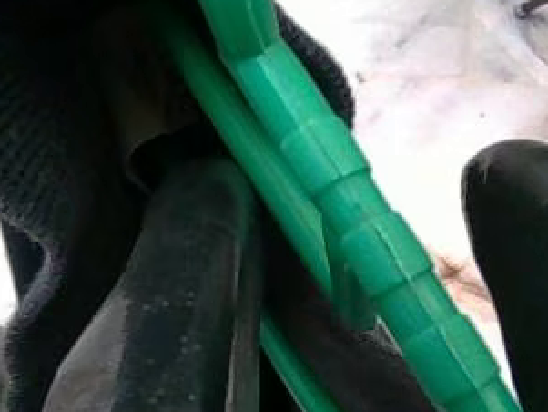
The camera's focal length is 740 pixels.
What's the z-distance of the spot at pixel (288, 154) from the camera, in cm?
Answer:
Roughly 7.3 cm.
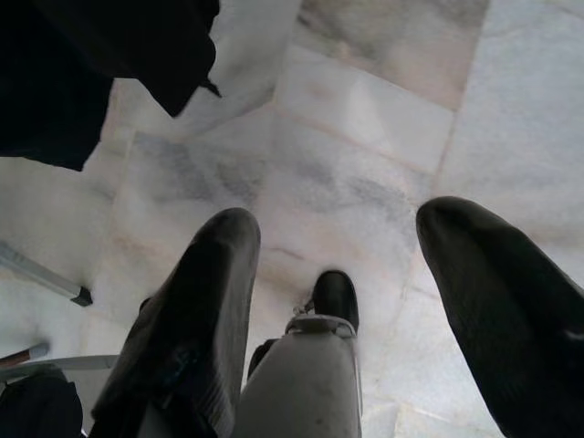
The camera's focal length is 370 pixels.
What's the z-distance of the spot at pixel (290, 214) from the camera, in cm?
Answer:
Roughly 63.3 cm.
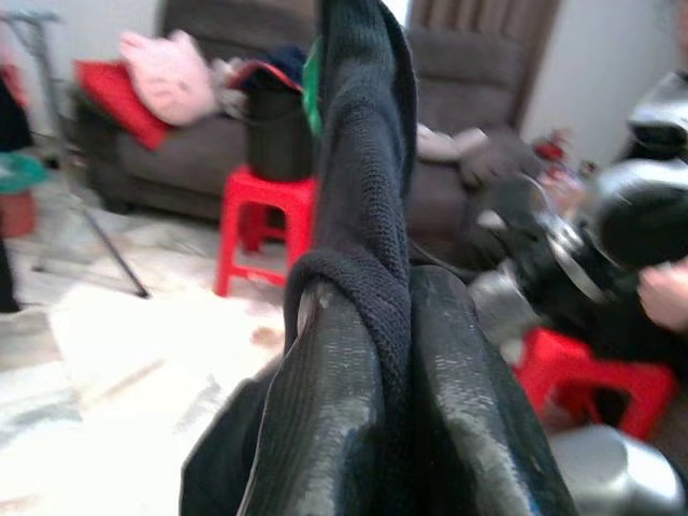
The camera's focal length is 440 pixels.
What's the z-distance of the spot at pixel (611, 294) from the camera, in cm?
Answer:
Roughly 32.8 cm.
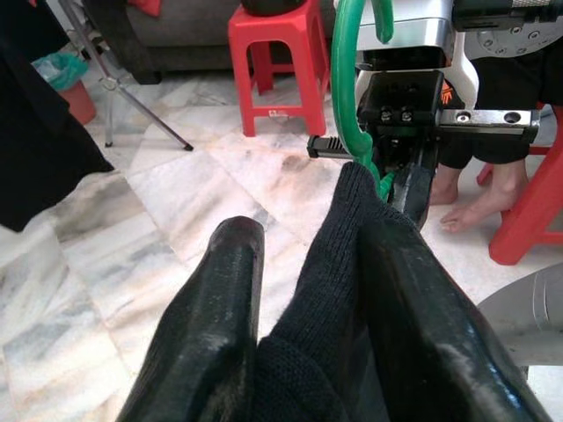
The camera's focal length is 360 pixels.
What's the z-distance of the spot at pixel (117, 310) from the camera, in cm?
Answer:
Roughly 102.4 cm.
